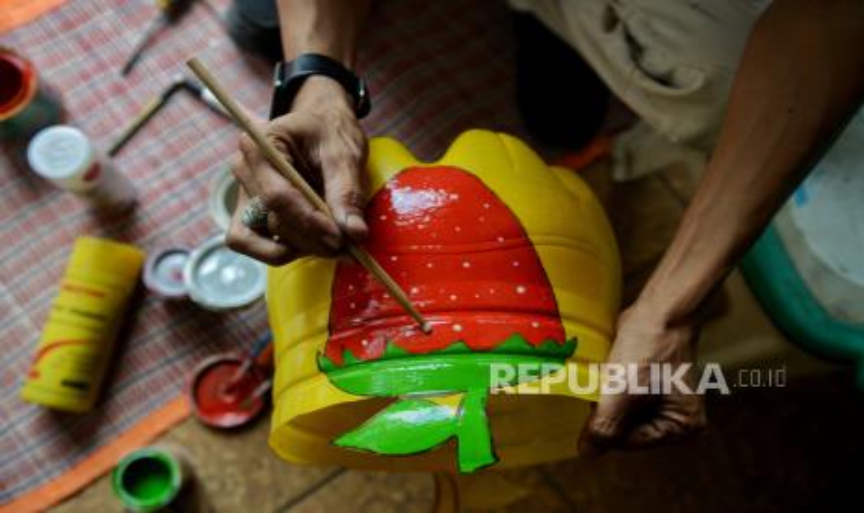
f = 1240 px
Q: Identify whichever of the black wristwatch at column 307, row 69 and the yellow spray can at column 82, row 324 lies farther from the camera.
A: yellow spray can
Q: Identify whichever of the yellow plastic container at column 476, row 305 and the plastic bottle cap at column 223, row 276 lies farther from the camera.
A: plastic bottle cap
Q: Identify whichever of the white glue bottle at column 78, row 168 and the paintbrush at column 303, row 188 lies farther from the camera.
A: white glue bottle
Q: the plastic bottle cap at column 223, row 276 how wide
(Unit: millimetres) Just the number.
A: 78
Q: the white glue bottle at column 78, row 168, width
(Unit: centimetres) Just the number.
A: 4.8
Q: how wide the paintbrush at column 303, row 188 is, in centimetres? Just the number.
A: 0.6
